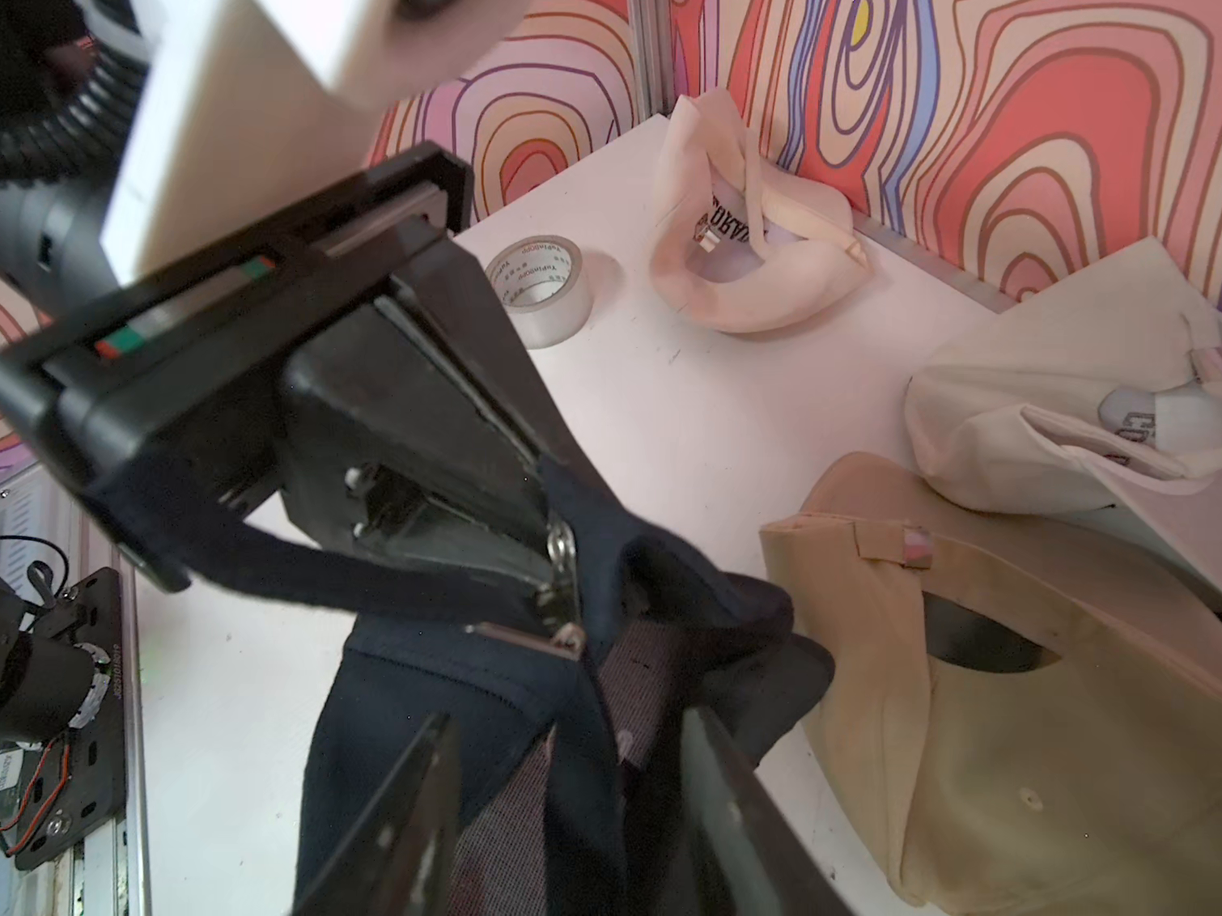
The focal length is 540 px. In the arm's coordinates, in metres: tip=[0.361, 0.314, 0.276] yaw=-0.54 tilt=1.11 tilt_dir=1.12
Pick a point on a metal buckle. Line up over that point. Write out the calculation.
Metal buckle: at (562, 562)
Where the gripper would land: (660, 823)
Gap right in the image ≈ 0.000 m
Gap up in the image ≈ 0.023 m
Image right, in the arm's axes = (cos(yaw), sin(yaw)) = (cos(-0.54), sin(-0.54)) = (0.858, -0.514)
Image up, in the arm's axes = (-sin(yaw), cos(yaw)) = (0.514, 0.858)
Move = gap right × image right + gap up × image up = 0.000 × (0.858, -0.514) + 0.023 × (0.514, 0.858) = (0.012, 0.020) m
Target = tip + move = (0.361, 0.314) + (0.012, 0.020) = (0.373, 0.334) m
Length of the move = √(0.012² + 0.020²) = 0.023 m
Lined up before moving (within 0.02 m)? 0.023 ≥ 0.02, so no
